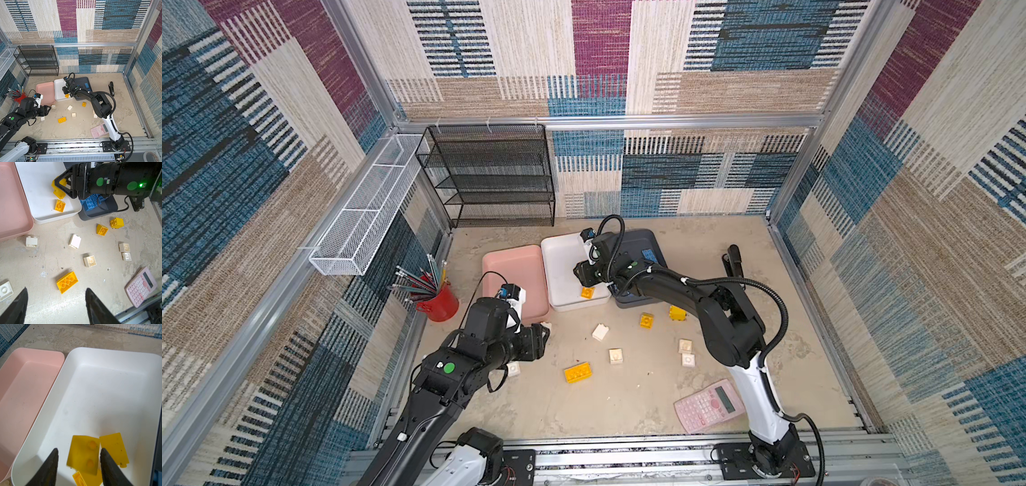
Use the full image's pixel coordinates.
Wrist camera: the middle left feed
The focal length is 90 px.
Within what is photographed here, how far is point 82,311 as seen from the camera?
0.297 meters

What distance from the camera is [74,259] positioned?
1.059ft

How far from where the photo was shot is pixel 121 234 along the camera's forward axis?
1.584 ft

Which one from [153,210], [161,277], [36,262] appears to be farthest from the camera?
[153,210]

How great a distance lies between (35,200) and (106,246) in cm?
32.5

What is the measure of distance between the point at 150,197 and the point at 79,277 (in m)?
0.254

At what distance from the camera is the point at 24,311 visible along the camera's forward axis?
0.074m

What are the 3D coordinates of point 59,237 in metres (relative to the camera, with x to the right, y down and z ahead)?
(-0.079, -0.020, 0.310)

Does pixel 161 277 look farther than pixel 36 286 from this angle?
Yes

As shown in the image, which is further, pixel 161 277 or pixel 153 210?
pixel 153 210

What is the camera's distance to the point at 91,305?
0.086 metres

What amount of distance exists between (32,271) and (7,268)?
0.067 m

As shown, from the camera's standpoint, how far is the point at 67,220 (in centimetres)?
34.3

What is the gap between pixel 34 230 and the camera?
267 millimetres

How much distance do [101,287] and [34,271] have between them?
242mm

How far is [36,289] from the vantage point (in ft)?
0.778

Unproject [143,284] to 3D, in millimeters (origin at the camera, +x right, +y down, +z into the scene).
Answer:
(235, 154, 447)
